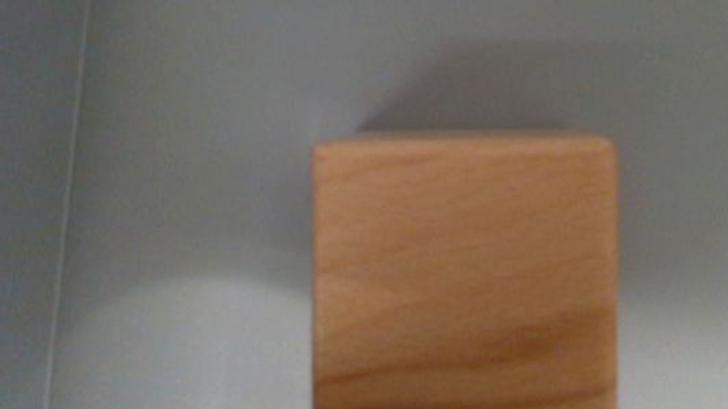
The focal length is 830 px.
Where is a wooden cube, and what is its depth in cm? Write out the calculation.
Pixel: (467, 245)
Edge pixels: (315, 285), (616, 285)
Size in the image = 616 - 315 = 301 px
Physical size: about 4.2 cm
Distance = focal length * physical size / size in the image = 830 * 4.2 / 301 = 11.6 cm
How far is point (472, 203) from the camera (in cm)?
11.7
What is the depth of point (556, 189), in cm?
11.7
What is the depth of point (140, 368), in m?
0.16
